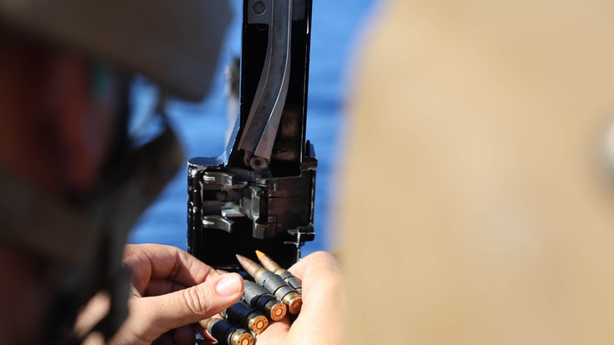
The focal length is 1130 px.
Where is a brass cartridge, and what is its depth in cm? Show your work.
Pixel: (273, 284)
Endpoints: (236, 255), (300, 306)
Apparent size = √((300 − 236)² + (306 − 255)²) = 82 px
True size ≈ 5.0 cm
Depth = focal length × true size / apparent size = 1130 × 5.0 / 82 = 68.9 cm
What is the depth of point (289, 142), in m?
0.763
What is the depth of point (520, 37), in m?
0.340
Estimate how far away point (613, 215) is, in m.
0.339
